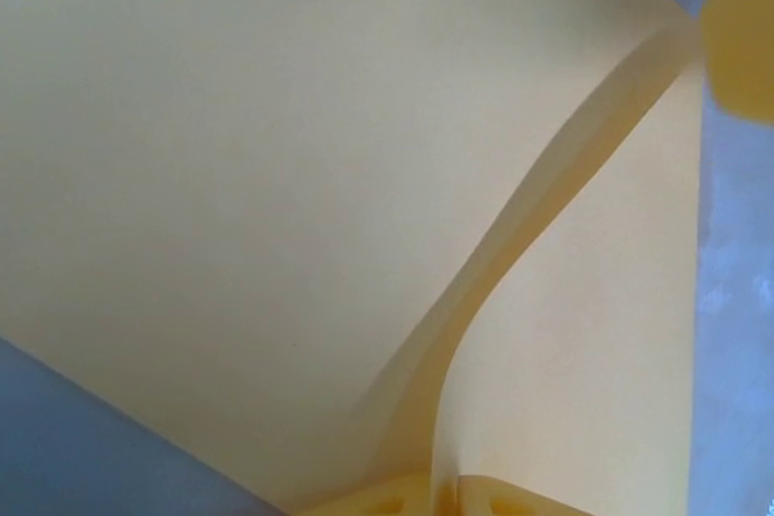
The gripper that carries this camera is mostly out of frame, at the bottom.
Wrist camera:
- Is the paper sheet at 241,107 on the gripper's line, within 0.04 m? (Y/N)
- N
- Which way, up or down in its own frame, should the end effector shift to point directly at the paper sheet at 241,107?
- up
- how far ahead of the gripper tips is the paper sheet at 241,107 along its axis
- 1.0 cm
